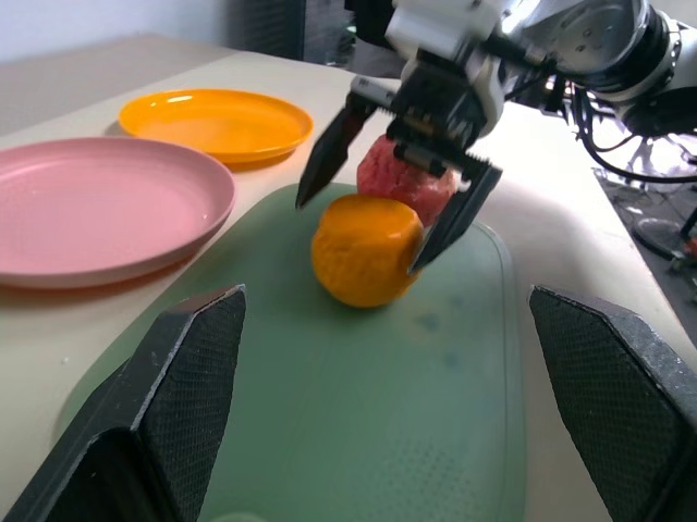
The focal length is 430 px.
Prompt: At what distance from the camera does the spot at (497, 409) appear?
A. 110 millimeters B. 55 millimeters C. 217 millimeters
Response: C.

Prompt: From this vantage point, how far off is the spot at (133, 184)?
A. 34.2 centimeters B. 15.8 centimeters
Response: A.

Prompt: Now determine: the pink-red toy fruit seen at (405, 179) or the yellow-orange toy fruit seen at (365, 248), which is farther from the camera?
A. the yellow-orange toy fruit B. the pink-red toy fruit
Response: B.

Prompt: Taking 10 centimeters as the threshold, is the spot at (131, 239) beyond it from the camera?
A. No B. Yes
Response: B.

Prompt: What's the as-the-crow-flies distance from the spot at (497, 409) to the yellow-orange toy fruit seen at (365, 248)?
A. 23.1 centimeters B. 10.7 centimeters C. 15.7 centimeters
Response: B.

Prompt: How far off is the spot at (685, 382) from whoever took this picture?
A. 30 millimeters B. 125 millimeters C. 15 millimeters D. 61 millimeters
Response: D.

